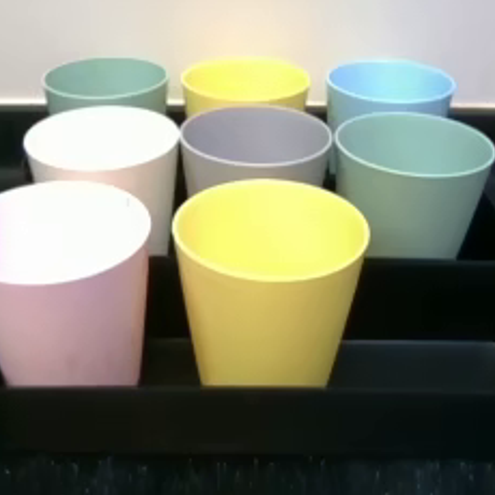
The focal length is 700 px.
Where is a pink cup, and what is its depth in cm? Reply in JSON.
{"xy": [57, 283], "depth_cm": 23.8}
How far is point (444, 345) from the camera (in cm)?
33.4
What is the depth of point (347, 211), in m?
0.28
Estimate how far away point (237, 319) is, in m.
0.25
